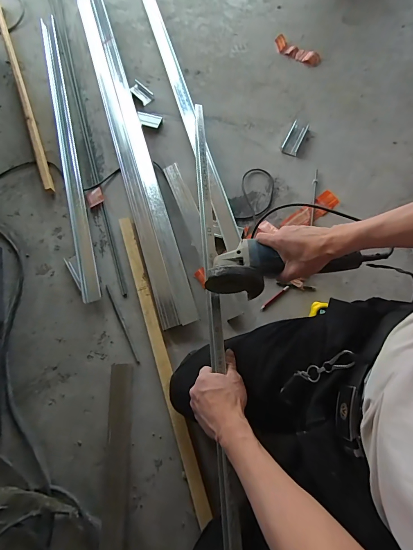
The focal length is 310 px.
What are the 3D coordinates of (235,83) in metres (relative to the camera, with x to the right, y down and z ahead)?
(0.099, -0.665, 1.043)

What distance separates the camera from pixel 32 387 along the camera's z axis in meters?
0.762

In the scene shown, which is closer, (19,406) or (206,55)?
(19,406)

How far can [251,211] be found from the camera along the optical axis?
34.64 inches

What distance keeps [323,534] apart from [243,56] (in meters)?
1.267

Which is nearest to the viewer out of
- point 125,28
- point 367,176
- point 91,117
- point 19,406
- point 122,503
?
point 122,503

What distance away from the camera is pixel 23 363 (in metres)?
0.779

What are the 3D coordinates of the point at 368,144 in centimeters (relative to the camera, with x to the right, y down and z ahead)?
(49.2, -39.9, 92.9)

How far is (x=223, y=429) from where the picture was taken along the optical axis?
0.468 meters

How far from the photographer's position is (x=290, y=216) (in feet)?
2.854

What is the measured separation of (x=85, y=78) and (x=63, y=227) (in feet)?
1.897

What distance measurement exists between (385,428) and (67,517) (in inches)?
26.52

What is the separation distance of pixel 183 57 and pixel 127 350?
101.0 cm

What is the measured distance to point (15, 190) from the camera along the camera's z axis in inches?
37.28

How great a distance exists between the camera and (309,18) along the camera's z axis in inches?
43.01

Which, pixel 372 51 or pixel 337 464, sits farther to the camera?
pixel 372 51

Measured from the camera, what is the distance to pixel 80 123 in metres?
1.019

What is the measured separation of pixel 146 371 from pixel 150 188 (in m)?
0.507

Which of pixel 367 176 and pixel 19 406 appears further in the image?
pixel 367 176

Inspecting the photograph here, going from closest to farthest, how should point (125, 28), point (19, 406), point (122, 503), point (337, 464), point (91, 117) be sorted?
point (337, 464) < point (122, 503) < point (19, 406) < point (91, 117) < point (125, 28)

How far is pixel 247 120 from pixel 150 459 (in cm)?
99.5

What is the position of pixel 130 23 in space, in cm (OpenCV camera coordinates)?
(-28.9, -95.7, 113.0)

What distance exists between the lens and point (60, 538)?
64.8 cm
